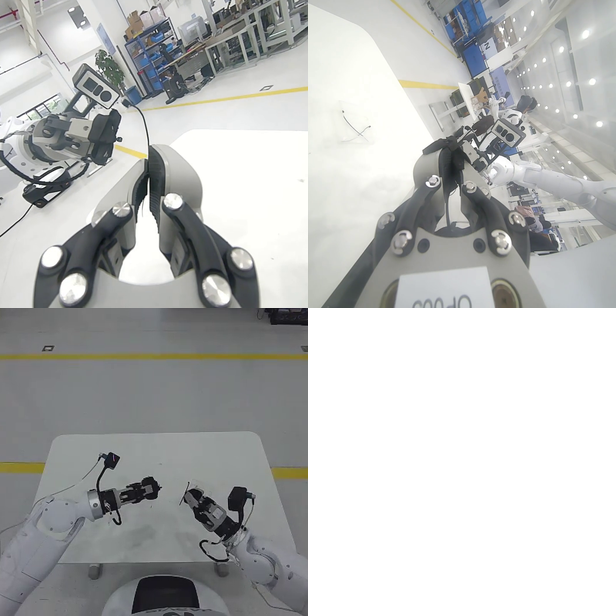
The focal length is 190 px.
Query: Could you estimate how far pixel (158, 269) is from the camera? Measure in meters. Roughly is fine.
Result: Approximately 0.4 m
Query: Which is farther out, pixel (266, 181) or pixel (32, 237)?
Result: Pixel (32, 237)
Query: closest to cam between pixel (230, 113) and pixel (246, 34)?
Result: Pixel (230, 113)
